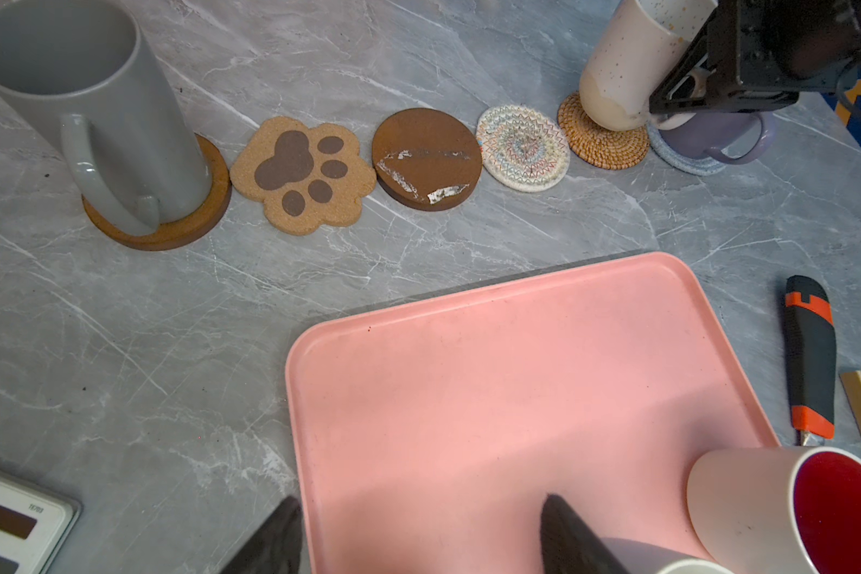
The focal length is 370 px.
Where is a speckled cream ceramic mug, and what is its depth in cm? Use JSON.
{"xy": [632, 52], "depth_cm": 31.3}
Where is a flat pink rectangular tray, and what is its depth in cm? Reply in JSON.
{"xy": [507, 357], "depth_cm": 30.8}
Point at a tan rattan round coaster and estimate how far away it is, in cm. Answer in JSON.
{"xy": [600, 143], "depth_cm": 40.3}
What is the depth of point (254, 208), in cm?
32.3
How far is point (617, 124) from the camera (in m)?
0.364
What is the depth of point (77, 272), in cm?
28.4
